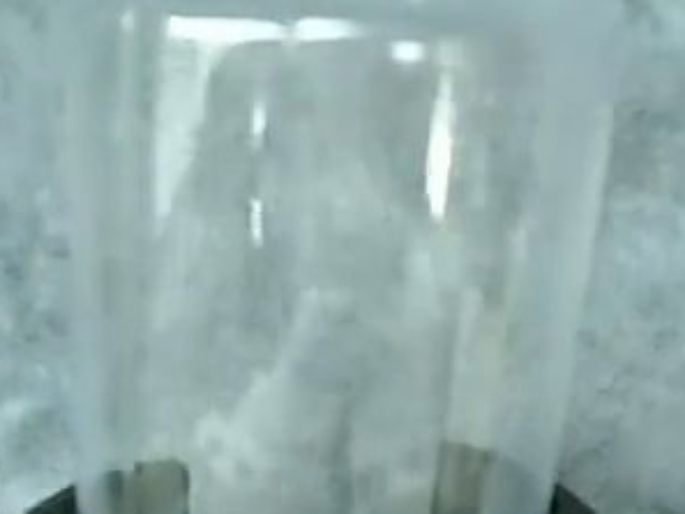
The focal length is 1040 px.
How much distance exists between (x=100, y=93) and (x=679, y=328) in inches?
2.77

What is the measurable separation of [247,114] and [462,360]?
3.6 centimetres

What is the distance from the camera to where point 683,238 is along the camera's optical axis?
0.112m

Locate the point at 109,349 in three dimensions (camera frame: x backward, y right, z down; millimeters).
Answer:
(-129, -29, 11)

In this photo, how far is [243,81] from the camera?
113 millimetres

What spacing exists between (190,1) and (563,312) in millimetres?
53

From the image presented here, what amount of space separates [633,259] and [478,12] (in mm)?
32

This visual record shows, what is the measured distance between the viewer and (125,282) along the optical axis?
125mm

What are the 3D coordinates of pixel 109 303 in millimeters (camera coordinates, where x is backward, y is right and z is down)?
(-127, -28, 6)

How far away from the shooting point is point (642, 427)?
0.391 feet

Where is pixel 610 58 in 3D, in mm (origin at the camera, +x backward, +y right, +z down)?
(-108, 28, -20)

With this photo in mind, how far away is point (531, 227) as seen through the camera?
0.362ft

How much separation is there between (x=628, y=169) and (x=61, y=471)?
8.7cm

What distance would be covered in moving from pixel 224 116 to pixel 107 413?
43 millimetres

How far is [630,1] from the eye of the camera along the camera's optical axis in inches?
4.18

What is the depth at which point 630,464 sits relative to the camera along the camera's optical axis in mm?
121

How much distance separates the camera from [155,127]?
11.7 centimetres

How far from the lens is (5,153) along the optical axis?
132mm
